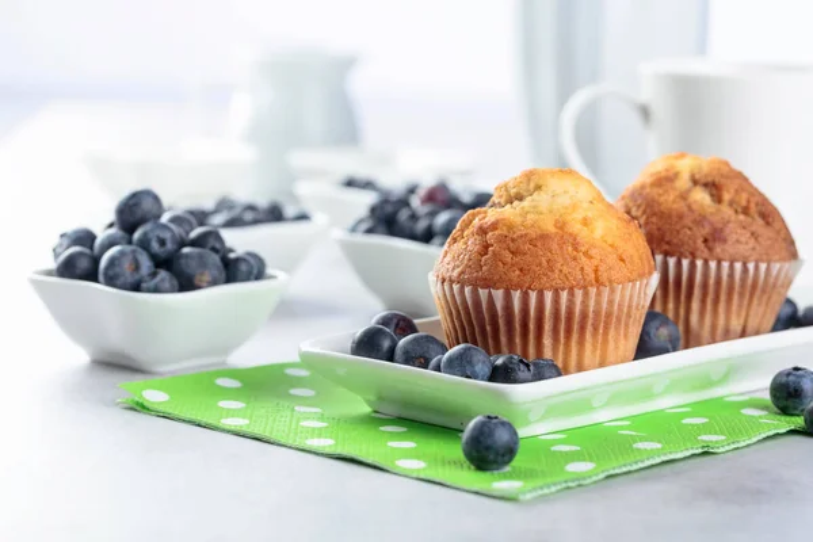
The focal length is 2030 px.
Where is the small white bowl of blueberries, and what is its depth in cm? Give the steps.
Location: (157, 287)
Edges: (30, 277), (279, 298)
Size in the image = sqrt((279 - 30)^2 + (298 - 277)^2) = 250 px
True size ≈ 8.6 cm
Depth = focal length * true size / size in the image = 2030 * 8.6 / 250 = 69.8 cm
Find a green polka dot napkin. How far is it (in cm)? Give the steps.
Location: (431, 445)
Edges: (122, 401), (794, 428)
Size in the image = sqrt((794 - 122)^2 + (428 - 401)^2) = 673 px
True size ≈ 20.2 cm
Depth = focal length * true size / size in the image = 2030 * 20.2 / 673 = 60.9 cm
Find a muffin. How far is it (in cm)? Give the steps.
Location: (548, 273)
Edges: (439, 262), (653, 286)
Size in the image = sqrt((653 - 439)^2 + (286 - 262)^2) = 215 px
True size ≈ 6.8 cm
Depth = focal length * true size / size in the image = 2030 * 6.8 / 215 = 64.2 cm
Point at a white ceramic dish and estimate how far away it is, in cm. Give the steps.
Location: (159, 321)
Edges: (50, 313), (267, 319)
Size in the image = sqrt((267 - 50)^2 + (319 - 313)^2) = 217 px
True size ≈ 7.4 cm
Depth = focal length * true size / size in the image = 2030 * 7.4 / 217 = 69.2 cm
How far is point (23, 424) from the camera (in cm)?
62.7
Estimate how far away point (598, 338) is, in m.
0.64
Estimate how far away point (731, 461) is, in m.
0.59
